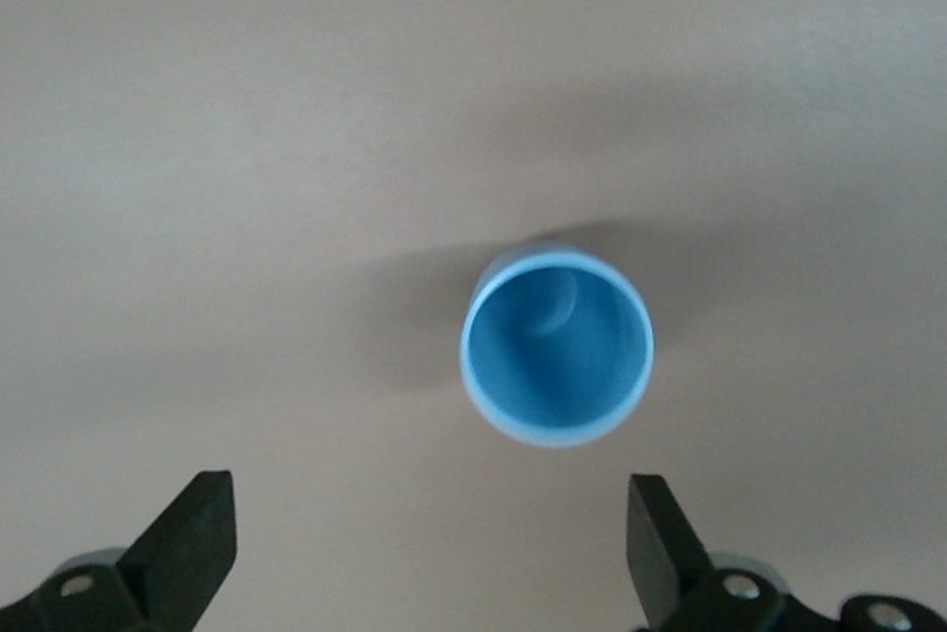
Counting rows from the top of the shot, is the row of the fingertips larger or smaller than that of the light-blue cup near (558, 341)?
larger

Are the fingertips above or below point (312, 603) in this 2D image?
above

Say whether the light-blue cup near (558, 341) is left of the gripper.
nope

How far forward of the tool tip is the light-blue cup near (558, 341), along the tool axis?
roughly 19.9 cm

